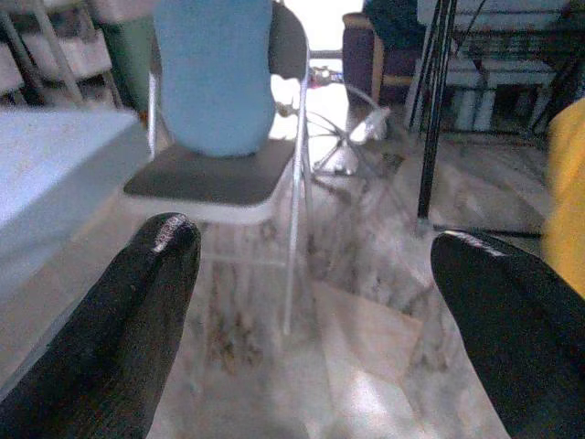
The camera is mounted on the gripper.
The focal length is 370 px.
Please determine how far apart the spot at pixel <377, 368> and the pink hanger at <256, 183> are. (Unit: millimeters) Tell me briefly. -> I don't see a pink hanger.
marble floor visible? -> Yes.
